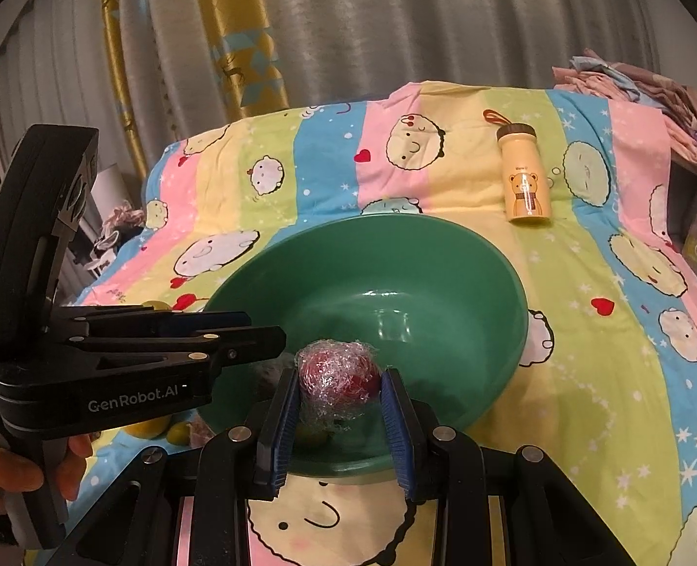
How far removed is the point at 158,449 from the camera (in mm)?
63

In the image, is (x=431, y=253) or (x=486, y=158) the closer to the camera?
(x=431, y=253)

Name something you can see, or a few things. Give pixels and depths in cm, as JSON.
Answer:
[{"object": "red fruit", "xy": [340, 381], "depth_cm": 11.0}, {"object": "green basin", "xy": [440, 259], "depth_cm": 22.7}]

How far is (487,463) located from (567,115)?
549 mm

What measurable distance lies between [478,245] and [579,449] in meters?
0.155

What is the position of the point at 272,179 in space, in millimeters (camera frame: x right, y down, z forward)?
(-142, -197, 533)

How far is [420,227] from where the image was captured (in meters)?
0.229

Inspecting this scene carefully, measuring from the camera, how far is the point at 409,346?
0.230 meters

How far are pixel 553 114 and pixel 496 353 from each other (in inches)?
17.72

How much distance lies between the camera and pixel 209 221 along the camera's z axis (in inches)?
23.21

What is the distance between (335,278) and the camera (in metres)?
0.273

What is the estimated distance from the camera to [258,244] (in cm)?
46.6

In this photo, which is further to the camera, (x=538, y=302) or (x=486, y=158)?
(x=486, y=158)

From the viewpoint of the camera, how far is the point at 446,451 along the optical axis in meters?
0.068

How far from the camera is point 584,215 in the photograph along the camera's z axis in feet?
1.198

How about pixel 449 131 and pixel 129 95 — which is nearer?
pixel 449 131

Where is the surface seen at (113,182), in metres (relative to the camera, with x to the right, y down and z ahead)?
(-0.970, -0.439, 0.916)

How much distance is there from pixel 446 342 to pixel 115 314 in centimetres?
22.5
